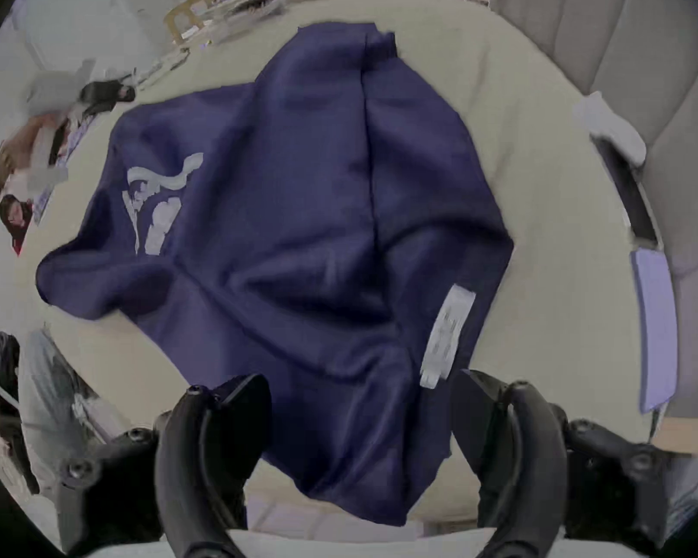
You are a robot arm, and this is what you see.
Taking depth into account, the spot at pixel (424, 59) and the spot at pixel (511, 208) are 256 millimetres apart.
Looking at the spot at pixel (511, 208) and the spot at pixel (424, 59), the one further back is the spot at pixel (424, 59).
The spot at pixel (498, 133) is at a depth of 186 millimetres.
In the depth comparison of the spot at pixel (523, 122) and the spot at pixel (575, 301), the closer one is the spot at pixel (575, 301).
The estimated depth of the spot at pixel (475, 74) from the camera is 218 millimetres.
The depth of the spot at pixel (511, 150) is 179 millimetres.
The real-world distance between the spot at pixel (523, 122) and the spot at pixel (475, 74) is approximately 106 millimetres.
